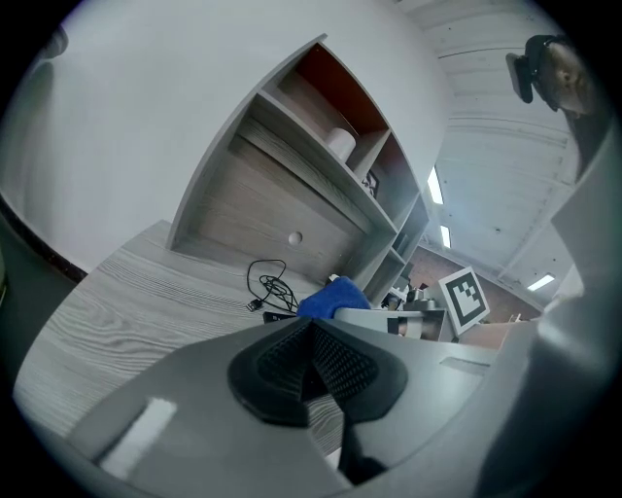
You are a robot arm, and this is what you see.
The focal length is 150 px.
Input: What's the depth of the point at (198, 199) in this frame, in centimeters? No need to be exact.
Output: The camera is 29 centimeters from the point at (198, 199).
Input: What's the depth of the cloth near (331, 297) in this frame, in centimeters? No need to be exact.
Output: The camera is 19 centimeters from the cloth near (331, 297).
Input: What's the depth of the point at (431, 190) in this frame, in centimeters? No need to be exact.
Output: The camera is 191 centimeters from the point at (431, 190).
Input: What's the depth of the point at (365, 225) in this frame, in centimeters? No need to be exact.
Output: The camera is 61 centimeters from the point at (365, 225).
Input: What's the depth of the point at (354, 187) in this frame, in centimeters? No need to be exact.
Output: The camera is 39 centimeters from the point at (354, 187).
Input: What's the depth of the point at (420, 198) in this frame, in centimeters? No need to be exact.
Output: The camera is 55 centimeters from the point at (420, 198).
